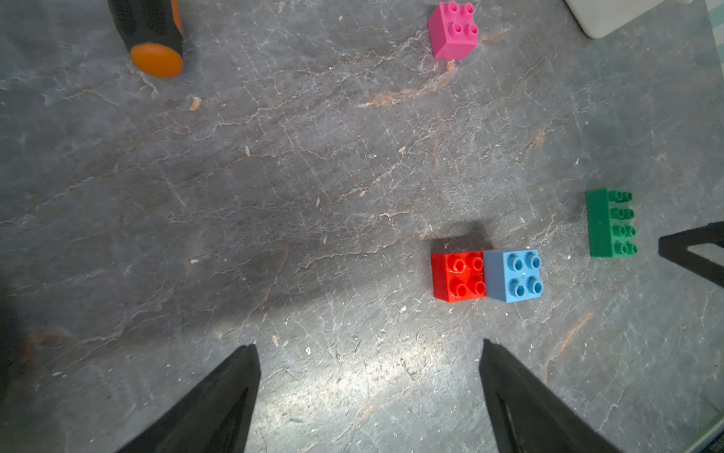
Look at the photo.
fingertip advance needed to reach the black-and-orange screwdriver:
3.6 inches
distance from fingertips to the blue brick at <514, 284>:
4.9 inches
fingertips to the pink brick at <451, 25> along approach axis:
7.0 inches
the black-and-orange screwdriver in-plane gripper correction:
left 4.3 inches and up 4.5 inches
the pink brick at <451, 25> L/R of the gripper:
right
